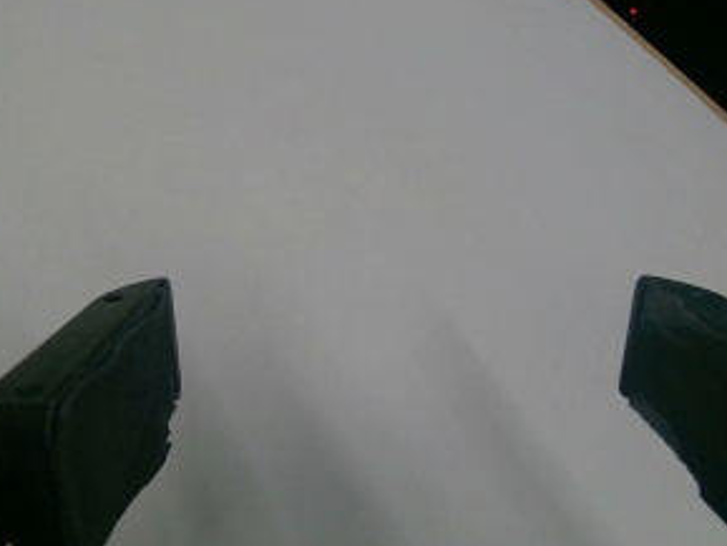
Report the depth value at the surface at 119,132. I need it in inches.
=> 6.3 inches
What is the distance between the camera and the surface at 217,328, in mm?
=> 135 millimeters
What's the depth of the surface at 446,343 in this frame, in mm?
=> 162 millimeters
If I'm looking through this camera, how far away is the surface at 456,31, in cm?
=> 29.3 centimeters
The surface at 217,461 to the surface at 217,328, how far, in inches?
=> 1.3 inches
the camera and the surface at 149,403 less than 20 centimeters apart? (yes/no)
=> yes
